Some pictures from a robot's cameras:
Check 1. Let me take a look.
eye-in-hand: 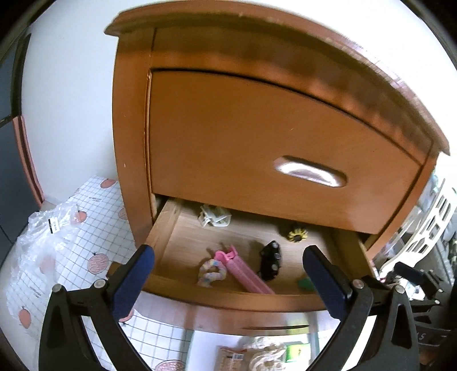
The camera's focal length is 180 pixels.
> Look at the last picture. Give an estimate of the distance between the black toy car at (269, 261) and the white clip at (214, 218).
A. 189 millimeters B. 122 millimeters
B
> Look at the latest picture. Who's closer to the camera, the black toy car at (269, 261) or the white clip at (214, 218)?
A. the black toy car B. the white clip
A
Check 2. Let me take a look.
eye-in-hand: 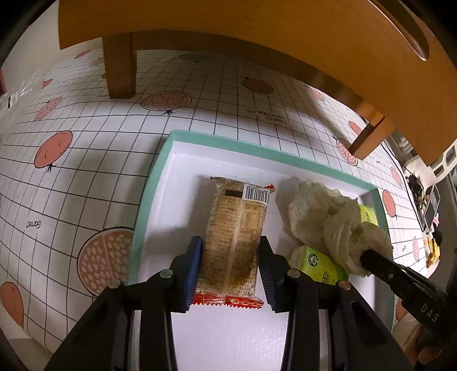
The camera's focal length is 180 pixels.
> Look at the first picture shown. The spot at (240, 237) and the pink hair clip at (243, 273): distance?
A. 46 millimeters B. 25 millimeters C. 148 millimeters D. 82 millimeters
D
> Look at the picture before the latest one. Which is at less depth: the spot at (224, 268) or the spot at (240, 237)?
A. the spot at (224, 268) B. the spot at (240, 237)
A
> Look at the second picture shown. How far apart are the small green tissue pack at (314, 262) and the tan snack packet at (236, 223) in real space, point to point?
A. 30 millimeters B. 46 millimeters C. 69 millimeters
C
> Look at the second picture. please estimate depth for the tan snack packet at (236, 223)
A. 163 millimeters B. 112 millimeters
B
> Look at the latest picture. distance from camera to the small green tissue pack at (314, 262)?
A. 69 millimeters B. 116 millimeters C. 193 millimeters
B
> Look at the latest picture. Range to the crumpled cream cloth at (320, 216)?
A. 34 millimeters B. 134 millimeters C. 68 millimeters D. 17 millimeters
B
